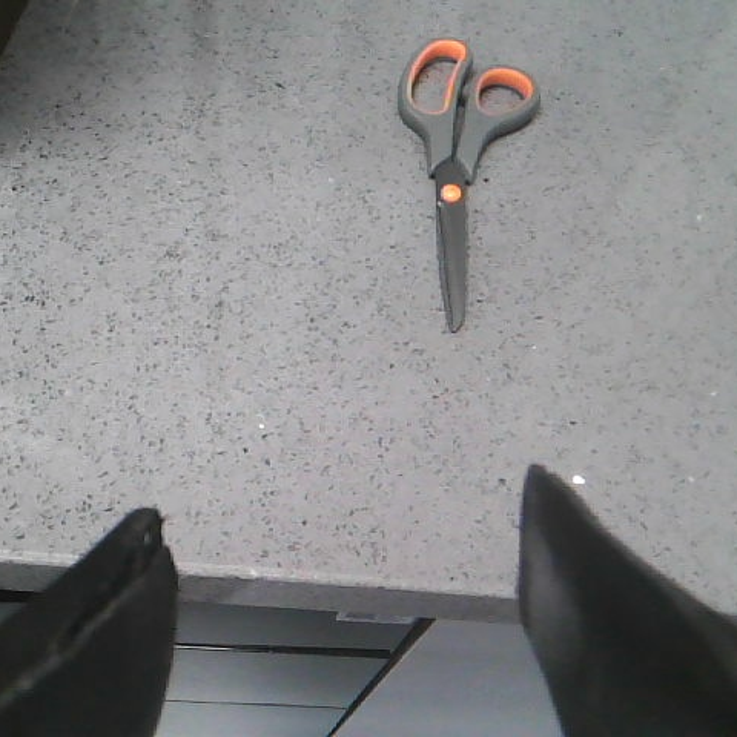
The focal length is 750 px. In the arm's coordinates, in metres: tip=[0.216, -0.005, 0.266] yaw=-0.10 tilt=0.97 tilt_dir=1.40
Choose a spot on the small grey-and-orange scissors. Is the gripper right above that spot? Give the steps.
Small grey-and-orange scissors: at (459, 161)
Where the gripper would land: (309, 729)
Gap right in the picture ≈ 0.076 m
Gap up in the picture ≈ 0.264 m
Picture right, in the arm's axes = (cos(yaw), sin(yaw)) = (cos(-0.10), sin(-0.10)) = (0.995, -0.100)
Picture up, in the arm's axes = (-sin(yaw), cos(yaw)) = (0.100, 0.995)
Move = gap right × picture right + gap up × picture up = 0.076 × (0.995, -0.100) + 0.264 × (0.100, 0.995) = (0.102, 0.255) m
Target = tip + move = (0.216, -0.005) + (0.102, 0.255) = (0.318, 0.250) m
Length of the move = √(0.102² + 0.255²) = 0.275 m
Lined up (within 0.02 m)? 0.275 ≥ 0.02, so no
